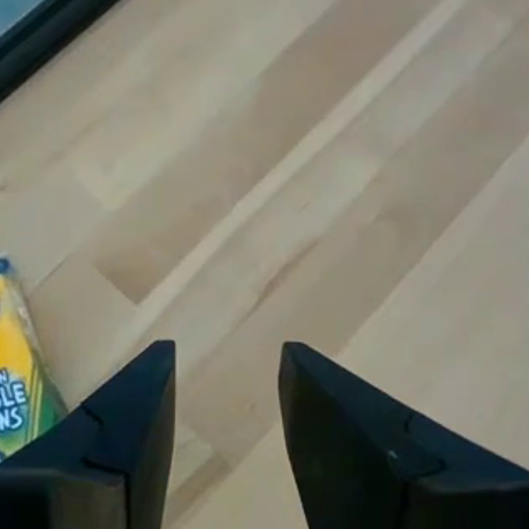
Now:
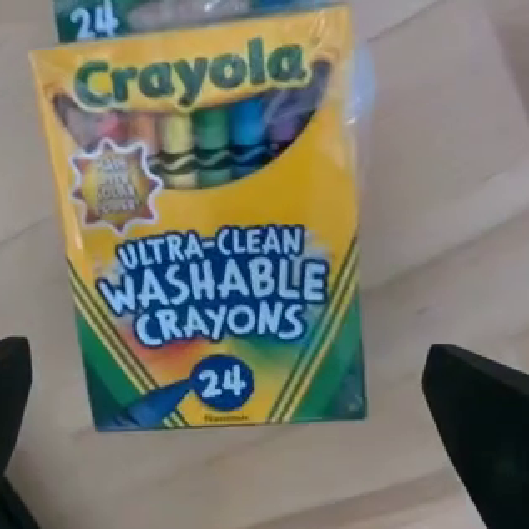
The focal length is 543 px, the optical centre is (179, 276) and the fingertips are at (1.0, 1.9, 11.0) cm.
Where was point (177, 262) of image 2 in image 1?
out of view
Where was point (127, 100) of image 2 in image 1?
out of view
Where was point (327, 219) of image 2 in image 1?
[16, 361]
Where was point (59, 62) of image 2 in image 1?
out of view
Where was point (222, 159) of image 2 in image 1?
out of view
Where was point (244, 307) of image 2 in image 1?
out of view
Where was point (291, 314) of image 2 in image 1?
[13, 413]
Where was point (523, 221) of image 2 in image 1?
[143, 341]
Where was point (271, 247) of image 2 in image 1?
out of view
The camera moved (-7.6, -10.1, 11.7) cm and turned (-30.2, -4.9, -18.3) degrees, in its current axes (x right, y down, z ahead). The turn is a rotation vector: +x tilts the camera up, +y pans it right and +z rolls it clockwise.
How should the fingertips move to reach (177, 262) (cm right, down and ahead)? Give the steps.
Match in image 1: out of view, so can't triangulate
Estimated depth ~ 12.7 cm
Right of the camera = (x - centre x) * depth / focal length = (177 - 179) * 12.7 / 543 = 0.0 cm
Down from the camera = (y - centre y) * depth / focal length = (262 - 276) * 12.7 / 543 = -0.3 cm
Offset = (right, down, depth) - fingertips = (0.0, -0.3, 12.7) - (1.0, 1.9, 11.0) = (-1.0, -2.2, 1.7) cm
If I closed now, would that point be between the fingertips? no
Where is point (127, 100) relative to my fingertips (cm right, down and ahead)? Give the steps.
Match in image 1: out of view, so can't triangulate
Estimated depth ~ 11.9 cm
Right of the camera = (x - centre x) * depth / focal length = (127 - 179) * 11.9 / 543 = -1.1 cm
Down from the camera = (y - centre y) * depth / focal length = (100 - 276) * 11.9 / 543 = -3.9 cm
Offset = (right, down, depth) - fingertips = (-1.1, -3.9, 11.9) - (1.0, 1.9, 11.0) = (-2.1, -5.8, 0.9) cm
If I closed now, would that point be between the fingertips? no
